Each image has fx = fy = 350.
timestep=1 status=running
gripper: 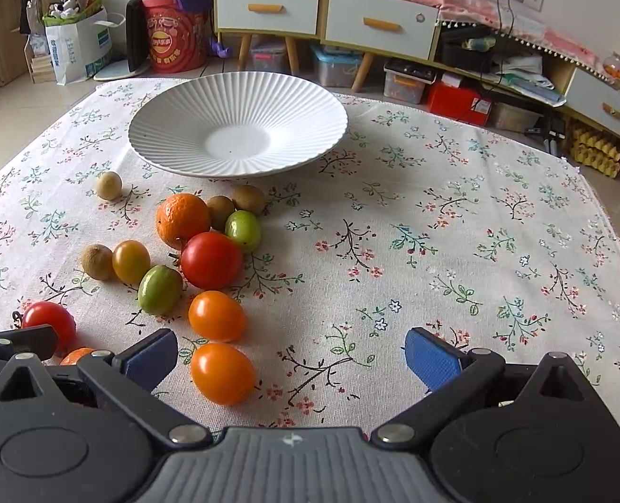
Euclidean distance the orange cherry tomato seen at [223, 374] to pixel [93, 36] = 1.661 metres
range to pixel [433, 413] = 0.062 metres
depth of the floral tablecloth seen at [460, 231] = 0.292 metres
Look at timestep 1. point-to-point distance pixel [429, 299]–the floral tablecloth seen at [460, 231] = 0.086 metres
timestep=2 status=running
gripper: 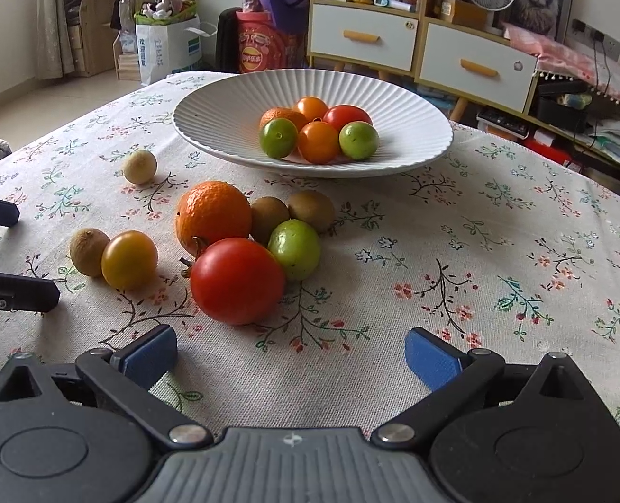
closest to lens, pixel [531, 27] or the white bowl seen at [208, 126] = The white bowl seen at [208, 126]
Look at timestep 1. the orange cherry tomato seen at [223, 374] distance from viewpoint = 0.170 metres
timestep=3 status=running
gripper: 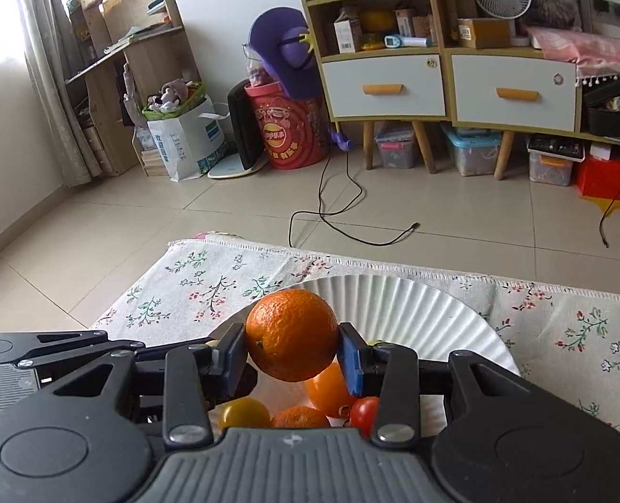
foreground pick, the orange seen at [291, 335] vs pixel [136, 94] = The orange seen at [291, 335]
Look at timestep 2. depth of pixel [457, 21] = 0.834 metres
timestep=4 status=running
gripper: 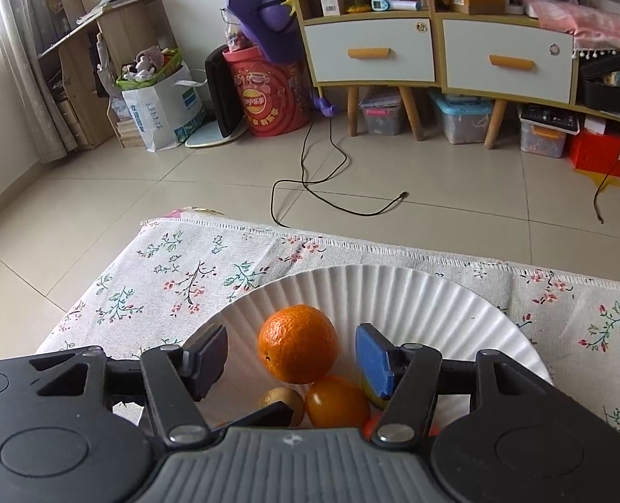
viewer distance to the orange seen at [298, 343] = 0.163 metres
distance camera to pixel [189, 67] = 1.356 metres
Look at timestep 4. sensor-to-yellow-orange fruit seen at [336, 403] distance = 0.159 metres
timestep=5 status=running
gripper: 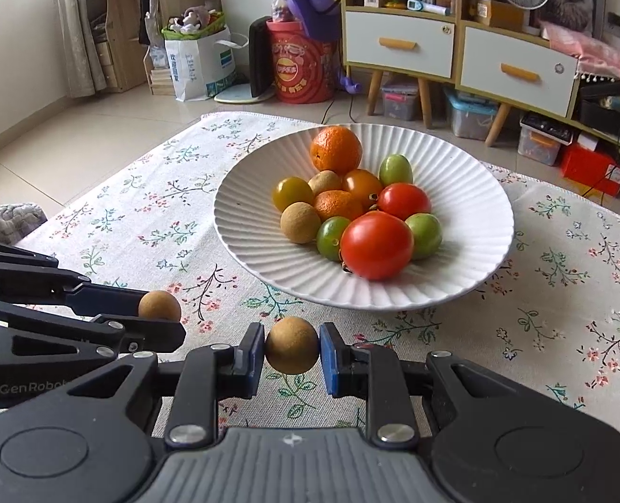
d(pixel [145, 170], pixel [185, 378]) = 0.349 metres
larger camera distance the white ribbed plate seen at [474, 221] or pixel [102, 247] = Pixel [102, 247]
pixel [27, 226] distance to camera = 0.304 metres
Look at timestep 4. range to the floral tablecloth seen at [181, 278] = 0.296 metres
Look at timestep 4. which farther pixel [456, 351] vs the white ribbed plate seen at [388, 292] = The white ribbed plate seen at [388, 292]
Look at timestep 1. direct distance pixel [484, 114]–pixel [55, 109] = 1.667 metres
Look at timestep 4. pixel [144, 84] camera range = 1.162 metres
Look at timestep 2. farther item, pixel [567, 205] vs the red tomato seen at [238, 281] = Pixel [567, 205]
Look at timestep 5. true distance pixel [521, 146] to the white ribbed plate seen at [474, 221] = 1.018 metres
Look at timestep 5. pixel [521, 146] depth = 0.986 metres
